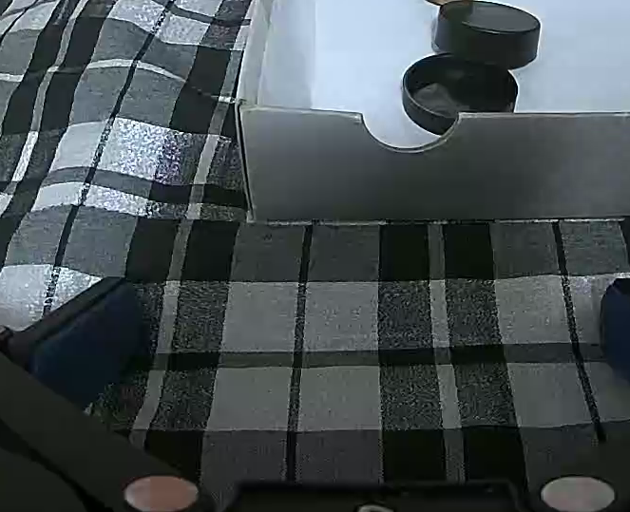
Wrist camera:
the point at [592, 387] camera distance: 13.9 centimeters
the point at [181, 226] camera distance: 17.1 centimeters
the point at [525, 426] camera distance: 13.4 centimeters
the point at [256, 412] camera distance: 13.8 centimeters
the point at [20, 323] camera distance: 15.2 centimeters
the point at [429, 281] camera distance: 15.9 centimeters
